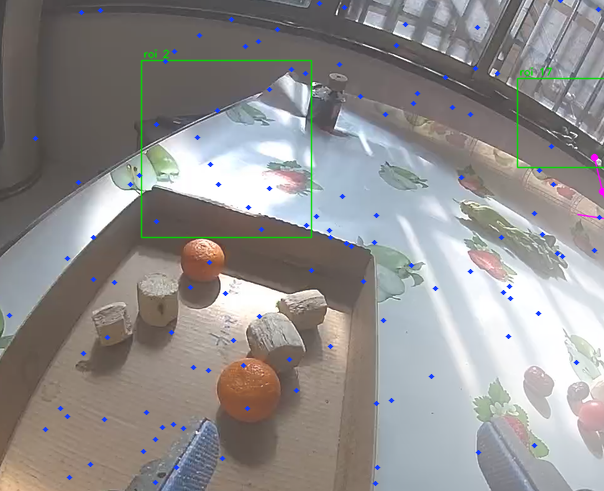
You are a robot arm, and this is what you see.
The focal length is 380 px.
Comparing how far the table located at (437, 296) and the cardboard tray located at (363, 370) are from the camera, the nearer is the cardboard tray.
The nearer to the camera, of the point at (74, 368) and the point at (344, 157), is the point at (74, 368).
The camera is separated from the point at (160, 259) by 29.9 centimeters.
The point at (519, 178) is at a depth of 65.4 centimeters.
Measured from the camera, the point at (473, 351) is 30.2 centimeters away.
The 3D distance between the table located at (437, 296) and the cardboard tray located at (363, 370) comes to 15.6 centimeters.
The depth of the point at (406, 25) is 124.2 centimeters.
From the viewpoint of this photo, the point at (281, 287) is 30.5 centimeters away.
